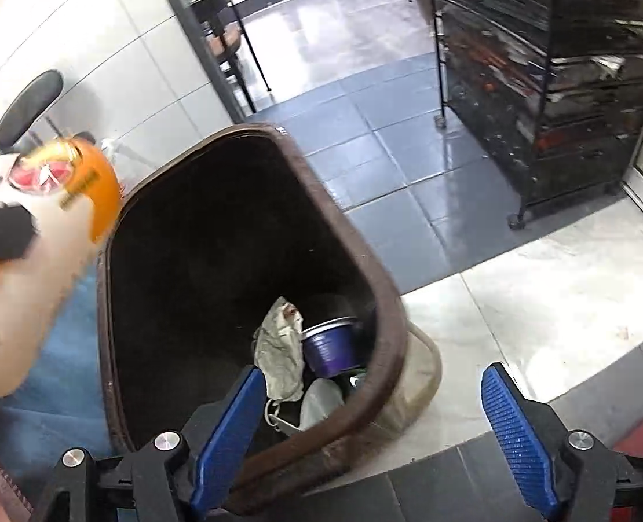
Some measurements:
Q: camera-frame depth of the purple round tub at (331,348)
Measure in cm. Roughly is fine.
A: 43 centimetres
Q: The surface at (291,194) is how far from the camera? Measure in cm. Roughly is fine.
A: 37 centimetres
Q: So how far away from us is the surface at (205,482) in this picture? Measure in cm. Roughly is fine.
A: 7 centimetres
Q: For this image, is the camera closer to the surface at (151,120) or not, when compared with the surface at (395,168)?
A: No
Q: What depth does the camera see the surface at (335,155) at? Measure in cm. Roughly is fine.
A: 109 centimetres
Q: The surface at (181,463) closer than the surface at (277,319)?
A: Yes
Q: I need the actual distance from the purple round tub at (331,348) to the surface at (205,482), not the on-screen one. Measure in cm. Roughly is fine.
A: 37 centimetres
